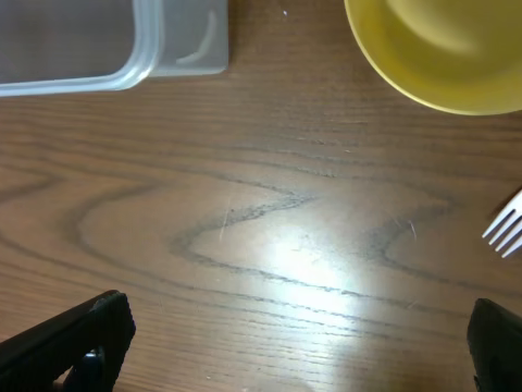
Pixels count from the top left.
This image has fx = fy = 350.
- In the left-right direction, how far is the pale yellow cup near (x=477, y=56) from the fingers? Answer in millimeters.
- 95 mm right
- In the approach direction, what's the distance between the fingertips and the pale yellow cup near (x=477, y=56)? Answer in millimeters.
- 126 mm
